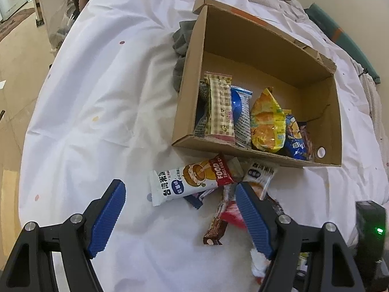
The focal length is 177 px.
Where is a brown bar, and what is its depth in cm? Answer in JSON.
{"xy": [217, 225], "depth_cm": 19.1}
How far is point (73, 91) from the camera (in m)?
0.241
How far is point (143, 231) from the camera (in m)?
0.187
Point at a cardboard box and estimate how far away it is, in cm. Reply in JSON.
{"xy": [267, 48], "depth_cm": 23.9}
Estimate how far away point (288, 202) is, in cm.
24.4
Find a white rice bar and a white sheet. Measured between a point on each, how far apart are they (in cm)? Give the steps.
White rice bar: at (189, 181), depth ≈ 20.4 cm
White sheet: at (110, 102), depth ≈ 24.9 cm
Gap in the image plane ≈ 15.6 cm
Depth gap = 24.9 − 20.4 = 4.5 cm
Straight-line distance = √(gap in the image plane² + depth gap²) = √(15.6² + 4.5²) = 16.2 cm
